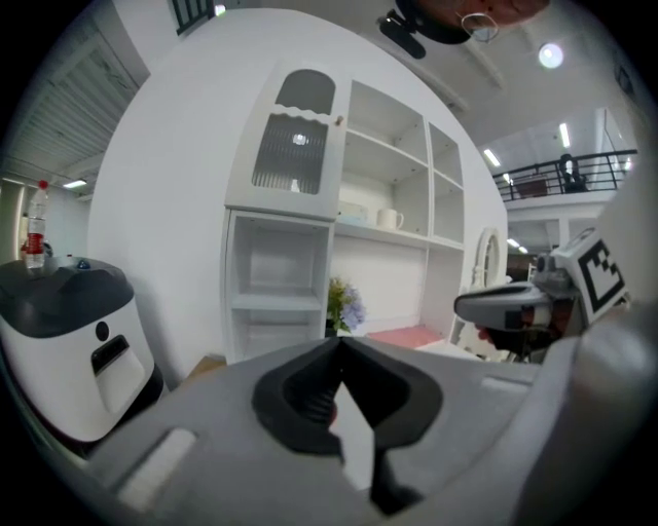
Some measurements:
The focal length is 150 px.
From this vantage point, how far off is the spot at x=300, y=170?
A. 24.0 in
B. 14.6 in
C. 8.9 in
B

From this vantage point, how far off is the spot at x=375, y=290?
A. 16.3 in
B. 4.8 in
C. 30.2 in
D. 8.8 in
C

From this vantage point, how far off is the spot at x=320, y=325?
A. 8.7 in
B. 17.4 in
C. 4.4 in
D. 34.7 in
B

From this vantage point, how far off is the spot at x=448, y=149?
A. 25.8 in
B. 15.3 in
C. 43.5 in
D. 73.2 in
A

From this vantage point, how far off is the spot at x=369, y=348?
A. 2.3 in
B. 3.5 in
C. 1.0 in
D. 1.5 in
B

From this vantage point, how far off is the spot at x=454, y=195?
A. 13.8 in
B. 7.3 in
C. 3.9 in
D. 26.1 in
D

